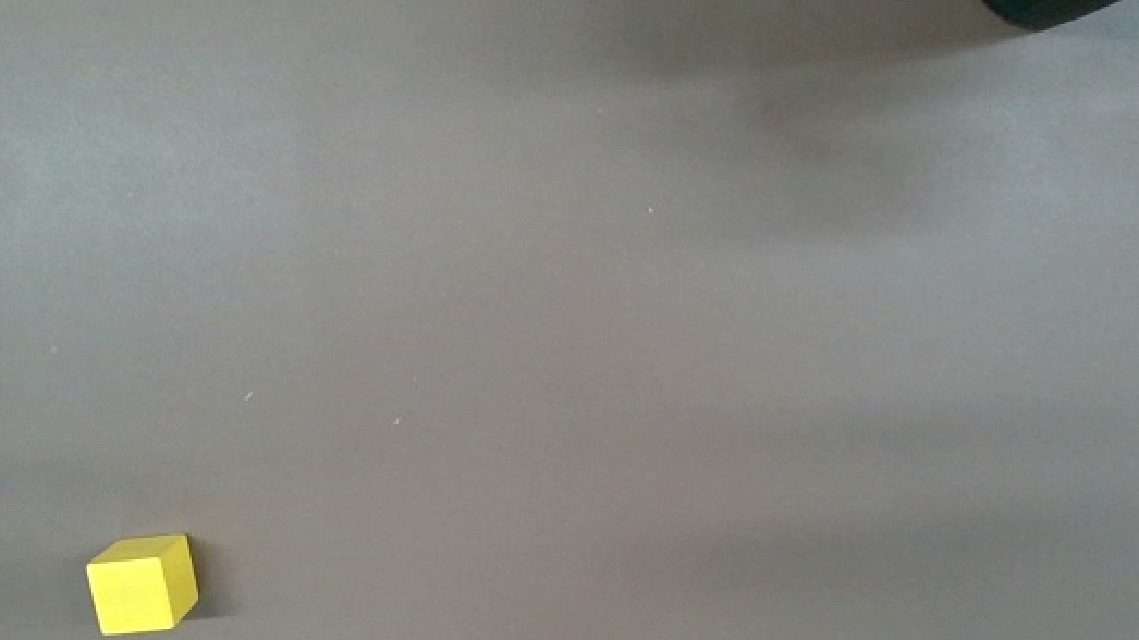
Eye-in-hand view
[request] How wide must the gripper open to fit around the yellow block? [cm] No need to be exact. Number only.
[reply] 7
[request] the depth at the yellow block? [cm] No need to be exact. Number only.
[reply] 53
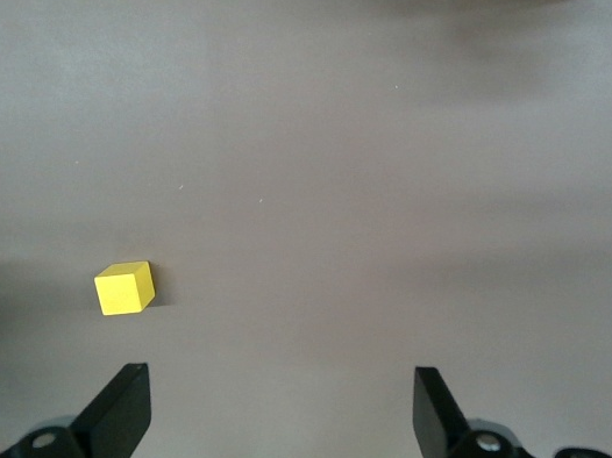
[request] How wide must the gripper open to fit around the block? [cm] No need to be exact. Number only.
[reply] 7
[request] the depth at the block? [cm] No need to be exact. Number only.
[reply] 53
